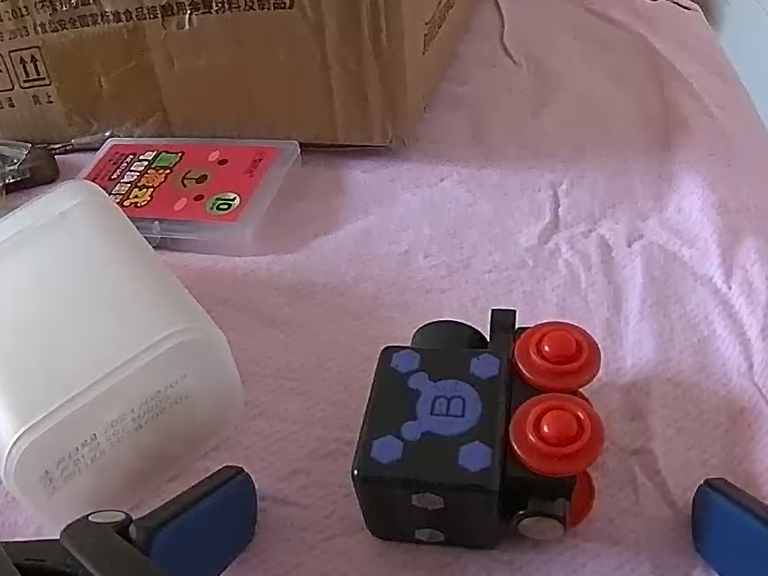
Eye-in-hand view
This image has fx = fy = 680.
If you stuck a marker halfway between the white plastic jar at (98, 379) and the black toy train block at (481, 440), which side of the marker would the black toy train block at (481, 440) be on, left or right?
right

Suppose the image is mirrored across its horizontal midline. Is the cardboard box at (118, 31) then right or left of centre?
left

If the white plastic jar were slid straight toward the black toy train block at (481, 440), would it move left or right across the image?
right

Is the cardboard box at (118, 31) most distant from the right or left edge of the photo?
right

